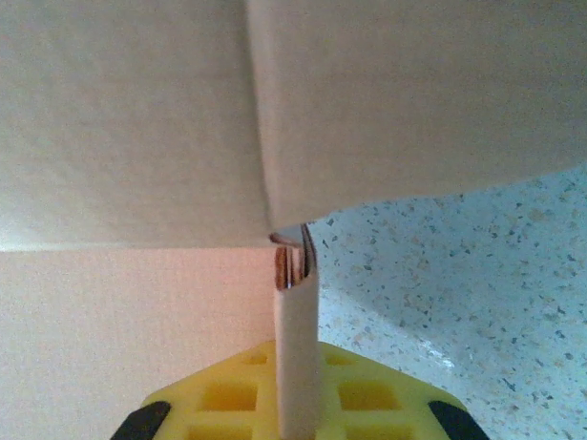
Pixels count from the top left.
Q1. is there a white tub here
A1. nope

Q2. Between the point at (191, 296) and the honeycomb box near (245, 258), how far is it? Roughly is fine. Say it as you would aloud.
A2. no honeycomb box in this image

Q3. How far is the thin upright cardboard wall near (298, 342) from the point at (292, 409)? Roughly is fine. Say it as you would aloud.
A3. one centimetre

